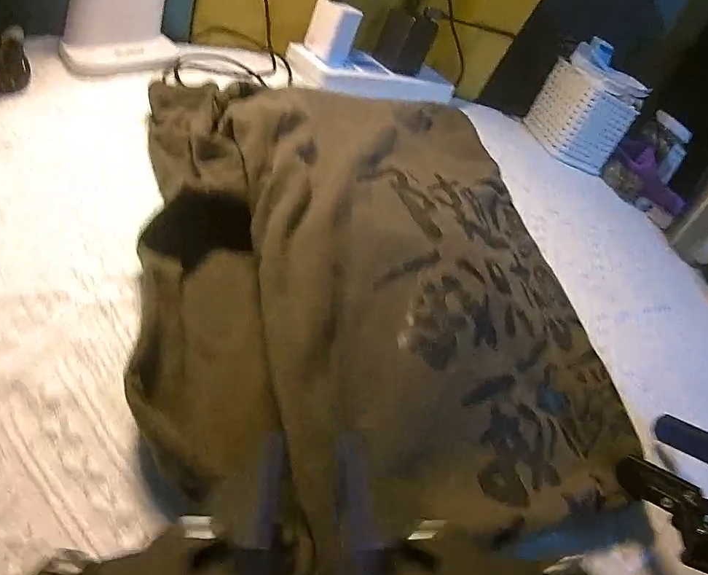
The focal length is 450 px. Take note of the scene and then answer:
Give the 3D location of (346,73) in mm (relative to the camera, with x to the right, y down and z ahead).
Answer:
(-3, -198, 376)

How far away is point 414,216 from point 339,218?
0.044m

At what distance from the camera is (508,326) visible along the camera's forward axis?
0.211 metres

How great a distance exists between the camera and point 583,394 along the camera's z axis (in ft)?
0.720

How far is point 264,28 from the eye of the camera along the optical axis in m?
0.390

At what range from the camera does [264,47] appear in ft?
1.330

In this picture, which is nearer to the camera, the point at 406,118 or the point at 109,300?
the point at 109,300

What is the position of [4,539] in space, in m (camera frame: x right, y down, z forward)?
(-0.113, 0.080, 0.092)

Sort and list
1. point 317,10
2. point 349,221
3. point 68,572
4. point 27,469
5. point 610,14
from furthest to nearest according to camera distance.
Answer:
1. point 610,14
2. point 317,10
3. point 349,221
4. point 27,469
5. point 68,572

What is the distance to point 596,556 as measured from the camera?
0.174 m

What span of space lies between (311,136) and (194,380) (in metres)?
0.157

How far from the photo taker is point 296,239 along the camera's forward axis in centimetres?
19.3

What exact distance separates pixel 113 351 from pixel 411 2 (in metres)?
0.445

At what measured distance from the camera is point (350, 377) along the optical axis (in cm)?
16.6

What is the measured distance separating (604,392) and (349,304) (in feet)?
0.546

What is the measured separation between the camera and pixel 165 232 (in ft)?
0.610

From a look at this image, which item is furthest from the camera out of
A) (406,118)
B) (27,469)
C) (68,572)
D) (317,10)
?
(317,10)

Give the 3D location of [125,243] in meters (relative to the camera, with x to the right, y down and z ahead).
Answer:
(-0.109, -0.023, 0.192)

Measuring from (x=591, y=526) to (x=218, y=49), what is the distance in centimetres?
48.8

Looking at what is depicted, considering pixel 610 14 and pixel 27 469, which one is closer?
pixel 27 469

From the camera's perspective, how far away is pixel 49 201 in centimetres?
18.9

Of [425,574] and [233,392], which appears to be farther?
[233,392]

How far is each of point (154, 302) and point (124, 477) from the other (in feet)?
0.226
